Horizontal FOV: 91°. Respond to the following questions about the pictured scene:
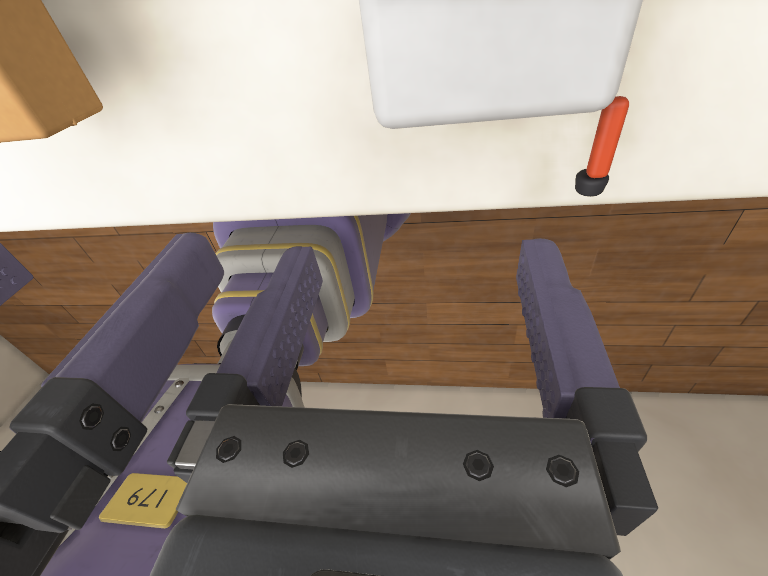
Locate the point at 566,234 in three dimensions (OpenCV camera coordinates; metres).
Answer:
(0.564, -0.165, 1.156)

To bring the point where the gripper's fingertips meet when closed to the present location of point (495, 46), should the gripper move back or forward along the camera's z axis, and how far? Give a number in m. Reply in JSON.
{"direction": "forward", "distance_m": 0.037}

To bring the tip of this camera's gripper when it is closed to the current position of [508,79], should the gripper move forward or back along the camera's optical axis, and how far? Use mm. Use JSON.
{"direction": "forward", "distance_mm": 45}

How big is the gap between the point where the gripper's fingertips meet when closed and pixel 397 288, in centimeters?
126.3

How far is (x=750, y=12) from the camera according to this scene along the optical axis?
0.207 m

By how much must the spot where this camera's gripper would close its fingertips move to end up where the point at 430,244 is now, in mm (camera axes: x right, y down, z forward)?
(144, -135, 1110)

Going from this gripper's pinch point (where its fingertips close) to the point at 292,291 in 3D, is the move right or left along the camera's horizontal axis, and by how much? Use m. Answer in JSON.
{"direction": "left", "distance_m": 0.038}

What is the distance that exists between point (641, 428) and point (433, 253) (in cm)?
120.7

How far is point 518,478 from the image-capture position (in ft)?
0.194

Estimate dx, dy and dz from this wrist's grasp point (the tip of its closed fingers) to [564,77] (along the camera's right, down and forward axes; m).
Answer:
(0.072, -0.087, 0.042)

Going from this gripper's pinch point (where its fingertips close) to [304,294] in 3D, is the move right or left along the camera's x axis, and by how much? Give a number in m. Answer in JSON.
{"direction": "left", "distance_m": 0.036}

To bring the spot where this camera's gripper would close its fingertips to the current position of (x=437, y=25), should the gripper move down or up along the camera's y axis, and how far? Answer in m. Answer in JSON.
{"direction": "up", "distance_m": 0.106}

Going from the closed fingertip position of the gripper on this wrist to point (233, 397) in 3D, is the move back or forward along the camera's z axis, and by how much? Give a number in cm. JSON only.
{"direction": "back", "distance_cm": 4.3}

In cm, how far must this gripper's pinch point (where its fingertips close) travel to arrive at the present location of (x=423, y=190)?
18.7

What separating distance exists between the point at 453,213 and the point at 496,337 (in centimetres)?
61.2

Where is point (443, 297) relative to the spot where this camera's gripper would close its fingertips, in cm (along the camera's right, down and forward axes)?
(21.2, 4.5, 126.7)

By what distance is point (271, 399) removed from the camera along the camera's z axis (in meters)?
0.098

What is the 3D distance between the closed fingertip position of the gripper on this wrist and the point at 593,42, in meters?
0.129

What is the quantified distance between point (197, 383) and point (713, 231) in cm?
138.0

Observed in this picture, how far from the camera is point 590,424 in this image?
7.3cm
